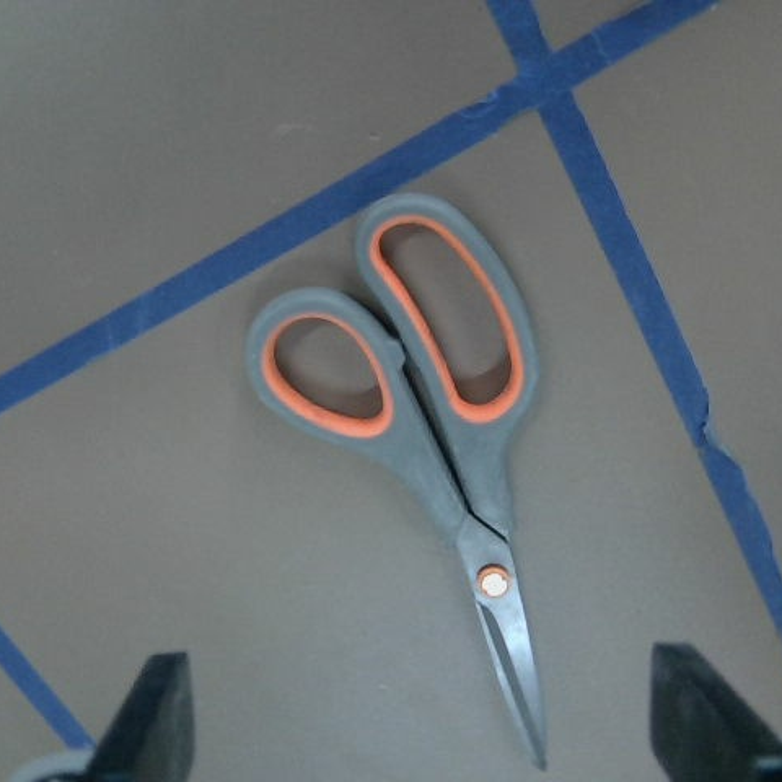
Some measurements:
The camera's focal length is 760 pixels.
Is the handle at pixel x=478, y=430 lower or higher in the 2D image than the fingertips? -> higher
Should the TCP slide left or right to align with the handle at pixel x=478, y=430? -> right
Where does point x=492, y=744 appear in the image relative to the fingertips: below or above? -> below
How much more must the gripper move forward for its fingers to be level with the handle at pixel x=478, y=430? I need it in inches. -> 2.4 in
